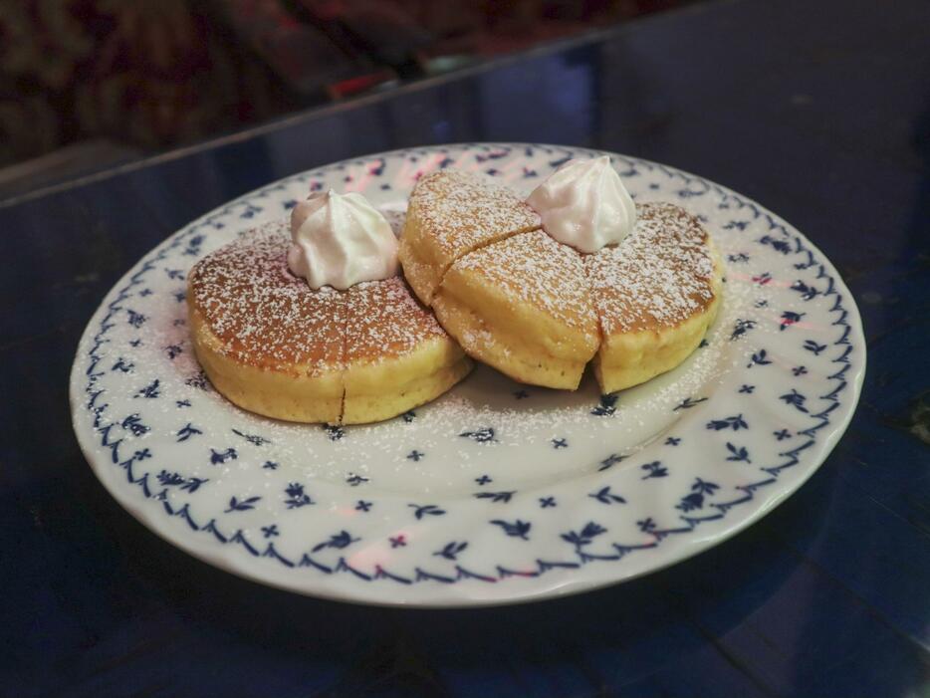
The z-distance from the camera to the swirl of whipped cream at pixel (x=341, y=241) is 0.420 metres.
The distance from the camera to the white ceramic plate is 0.406 metres.
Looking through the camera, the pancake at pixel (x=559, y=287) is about 0.408 metres away.
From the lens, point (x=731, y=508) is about 0.346 metres away.
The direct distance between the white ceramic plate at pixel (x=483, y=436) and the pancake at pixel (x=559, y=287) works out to 0.053 metres.
